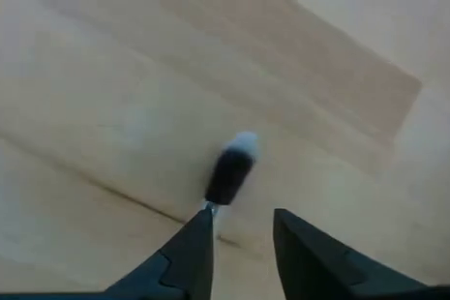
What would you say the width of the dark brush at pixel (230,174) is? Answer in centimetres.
1.3

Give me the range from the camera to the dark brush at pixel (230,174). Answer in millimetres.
123

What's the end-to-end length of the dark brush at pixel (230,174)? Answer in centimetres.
3.2

